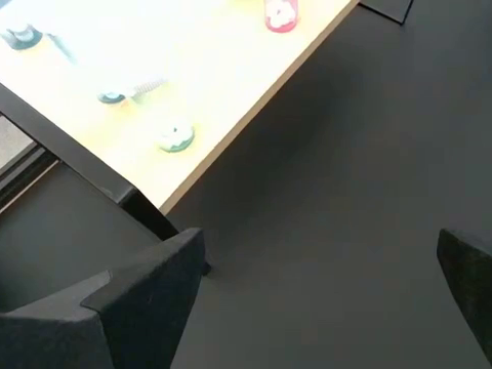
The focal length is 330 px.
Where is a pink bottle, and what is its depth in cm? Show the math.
Location: (283, 16)
Endpoints: (264, 16), (297, 16)
Size in the image = 297 − 264 = 33 px
True size ≈ 2.3 cm
Depth = focal length × true size ÷ size in the image = 330 × 2.3 ÷ 33 = 23.0 cm
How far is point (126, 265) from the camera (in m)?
0.074
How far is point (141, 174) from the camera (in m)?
0.183
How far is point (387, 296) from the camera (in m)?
0.299
